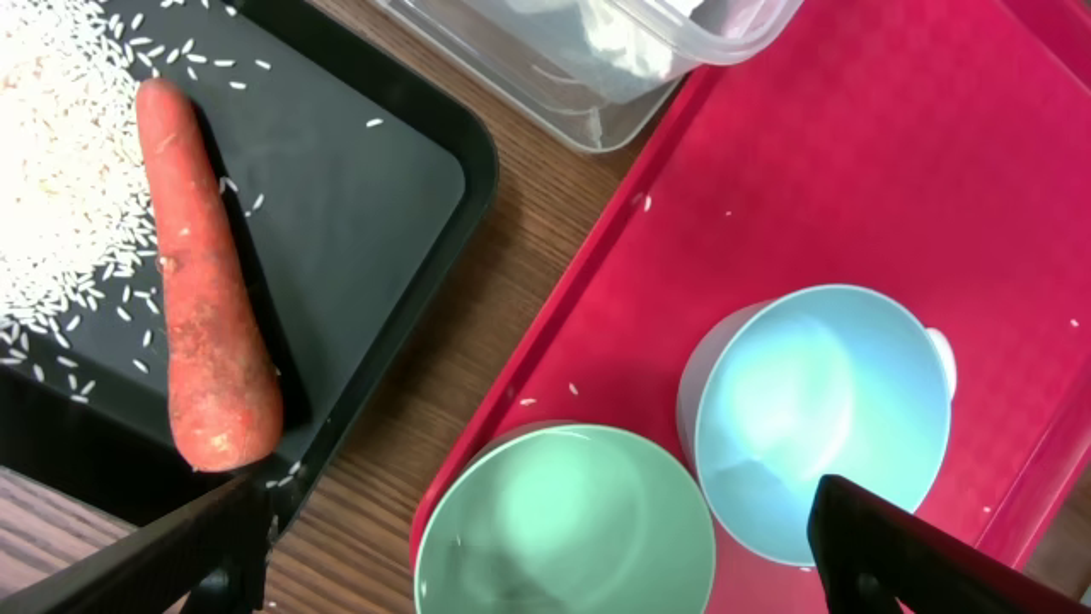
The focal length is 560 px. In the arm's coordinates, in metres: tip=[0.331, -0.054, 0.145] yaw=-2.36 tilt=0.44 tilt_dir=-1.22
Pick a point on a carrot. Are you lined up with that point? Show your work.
Carrot: pixel (225, 401)
Going straight down, the gripper lands at: (476, 361)
Offset right in the image ≈ -0.093 m
Offset up in the image ≈ -0.007 m
Image right, in the arm's axes = (cos(yaw), sin(yaw)) = (cos(-2.36), sin(-2.36)) = (-0.710, -0.704)
Image up, in the arm's axes = (-sin(yaw), cos(yaw)) = (0.704, -0.710)
Move = offset right · image right + offset up · image up = -0.093 · (-0.710, -0.704) + (-0.007) · (0.704, -0.710) = (0.061, 0.070) m
New position = tip + move = (0.331, -0.054) + (0.061, 0.070) = (0.392, 0.016) m
Distance to move = √(0.061² + 0.070²) = 0.093 m
Lined up (within 0.02 m)? 0.093 ≥ 0.02, so no
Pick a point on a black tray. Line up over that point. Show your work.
Black tray: pixel (380, 190)
Going straight down, the gripper lands at: (476, 361)
Offset right in the image ≈ -0.040 m
Offset up in the image ≈ 0.075 m
Image right, in the arm's axes = (cos(yaw), sin(yaw)) = (cos(-2.36), sin(-2.36)) = (-0.710, -0.704)
Image up, in the arm's axes = (-sin(yaw), cos(yaw)) = (0.704, -0.710)
Move = offset right · image right + offset up · image up = -0.040 · (-0.710, -0.704) + 0.075 · (0.704, -0.710) = (0.081, -0.025) m
New position = tip + move = (0.331, -0.054) + (0.081, -0.025) = (0.412, -0.079) m
Distance to move = √(0.081² + (-0.025)²) = 0.085 m
Lined up before the move (within 0.02 m)? 0.085 ≥ 0.02, so no
